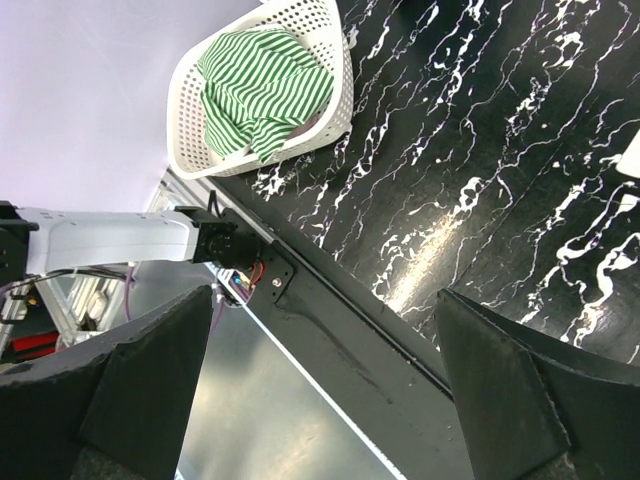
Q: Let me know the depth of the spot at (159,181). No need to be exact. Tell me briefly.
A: Along the camera's viewing axis, the spot at (159,181) is 83 cm out.
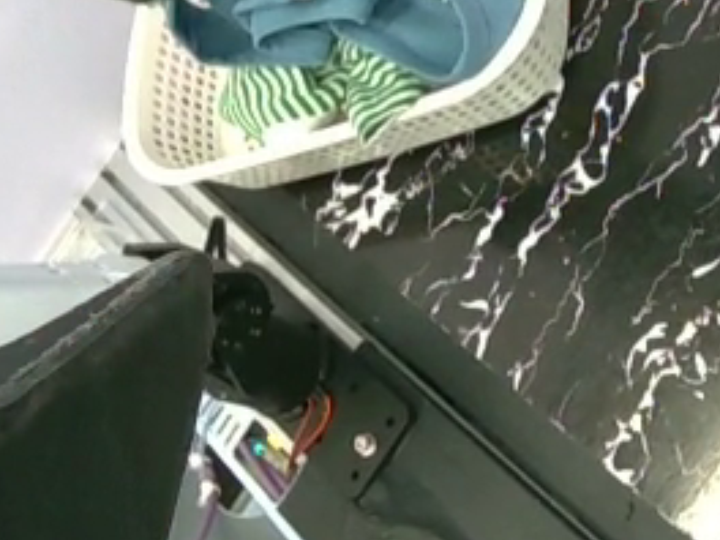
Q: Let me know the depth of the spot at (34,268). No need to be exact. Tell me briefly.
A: Along the camera's viewing axis, the spot at (34,268) is 60 cm out.
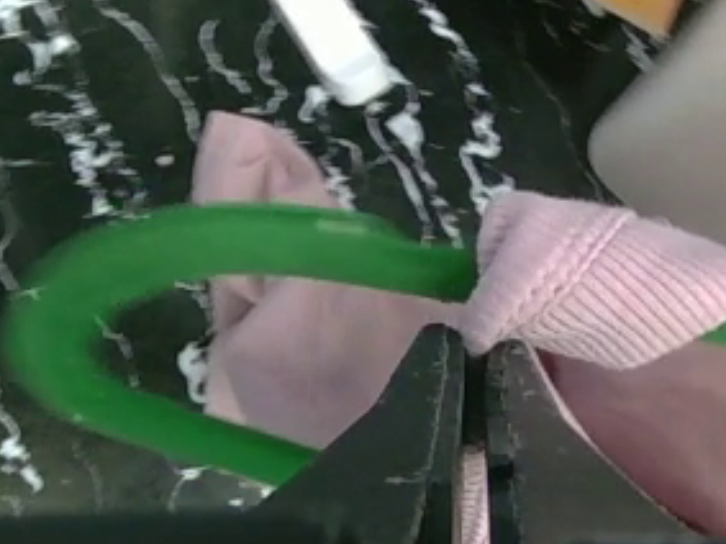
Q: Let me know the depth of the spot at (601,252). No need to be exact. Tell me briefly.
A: Along the camera's viewing axis, the spot at (601,252) is 14 cm out.
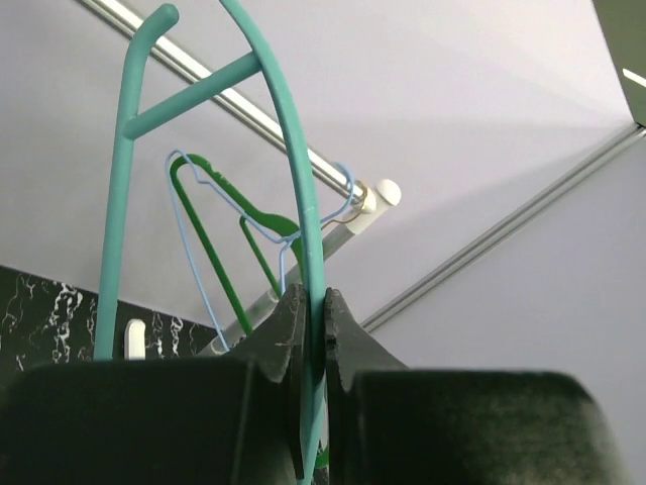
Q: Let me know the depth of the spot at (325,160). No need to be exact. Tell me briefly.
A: Along the camera's viewing axis, the spot at (325,160) is 36 cm out.
